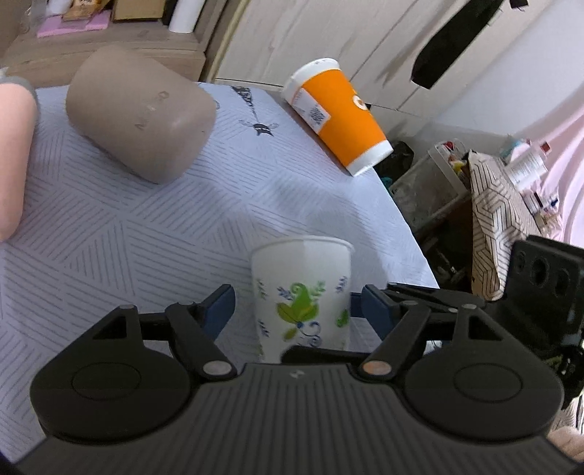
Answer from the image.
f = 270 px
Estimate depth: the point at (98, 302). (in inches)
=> The depth is 5.1 in.
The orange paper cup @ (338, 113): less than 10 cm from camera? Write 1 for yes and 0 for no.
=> 0
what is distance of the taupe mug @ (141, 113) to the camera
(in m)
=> About 0.134 m.
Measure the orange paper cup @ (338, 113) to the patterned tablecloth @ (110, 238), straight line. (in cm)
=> I get 25.5 cm.
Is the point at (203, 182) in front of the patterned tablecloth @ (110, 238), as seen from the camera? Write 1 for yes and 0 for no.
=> 0
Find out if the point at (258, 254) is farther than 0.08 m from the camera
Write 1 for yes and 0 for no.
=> 1
